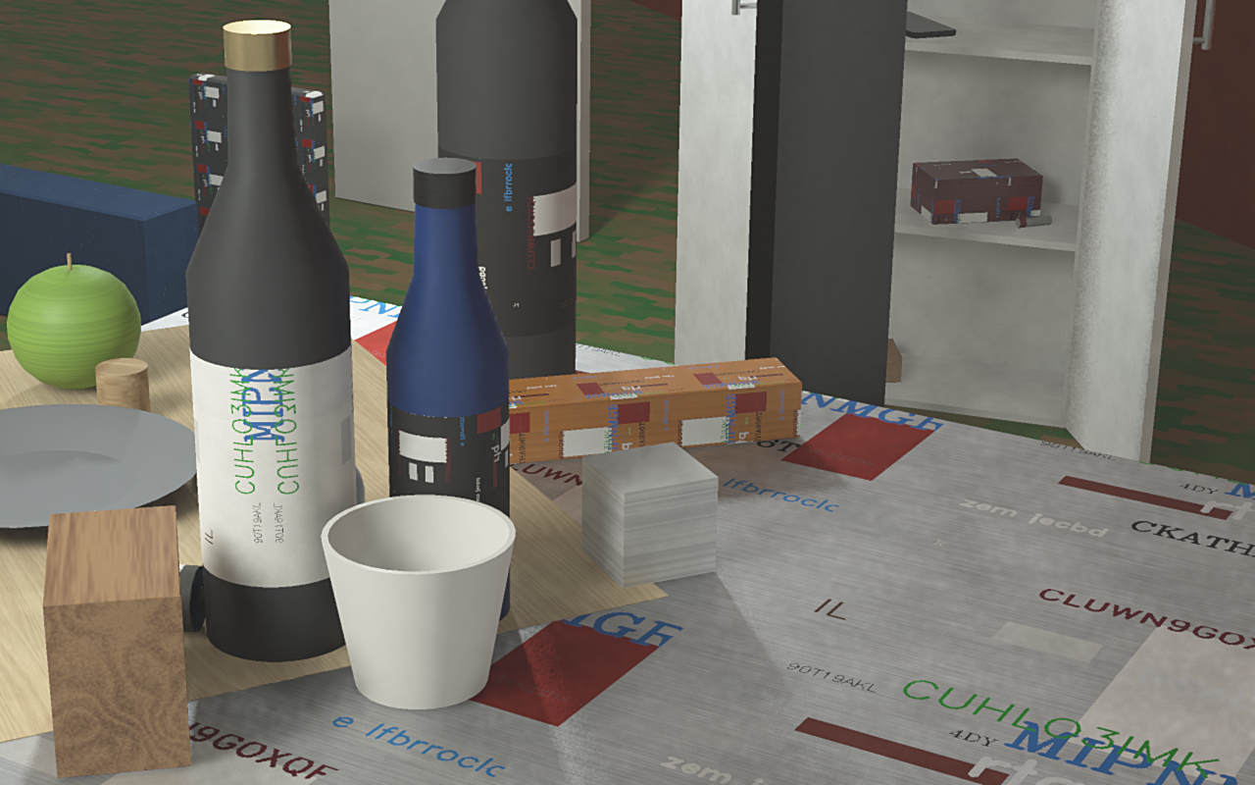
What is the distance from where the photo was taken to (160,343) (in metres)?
1.514

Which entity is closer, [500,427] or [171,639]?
[171,639]

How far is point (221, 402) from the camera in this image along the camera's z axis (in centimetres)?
104.2

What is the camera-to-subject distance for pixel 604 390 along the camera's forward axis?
52.68 inches

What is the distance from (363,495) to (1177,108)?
1.706m

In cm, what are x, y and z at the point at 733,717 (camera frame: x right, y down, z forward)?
(4.9, 15.1, 103.9)

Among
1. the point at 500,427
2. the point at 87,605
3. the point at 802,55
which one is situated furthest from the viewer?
the point at 802,55

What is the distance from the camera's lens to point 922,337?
3323 mm

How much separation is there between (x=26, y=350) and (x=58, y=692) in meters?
0.476

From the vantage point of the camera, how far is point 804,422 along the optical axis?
4.575ft

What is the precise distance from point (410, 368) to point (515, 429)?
24.9cm

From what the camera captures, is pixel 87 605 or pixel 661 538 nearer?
pixel 87 605

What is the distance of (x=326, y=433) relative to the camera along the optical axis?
105.6 cm

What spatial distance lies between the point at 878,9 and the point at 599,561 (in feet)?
4.968

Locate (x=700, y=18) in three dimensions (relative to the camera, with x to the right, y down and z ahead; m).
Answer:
(0.098, -0.502, 3.009)

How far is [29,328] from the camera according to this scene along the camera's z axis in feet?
4.565

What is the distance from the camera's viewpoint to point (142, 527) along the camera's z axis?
3.369 ft

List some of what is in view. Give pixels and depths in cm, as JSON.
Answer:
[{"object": "cube", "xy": [649, 514], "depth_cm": 115.8}, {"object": "cup", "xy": [420, 613], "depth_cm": 101.4}]
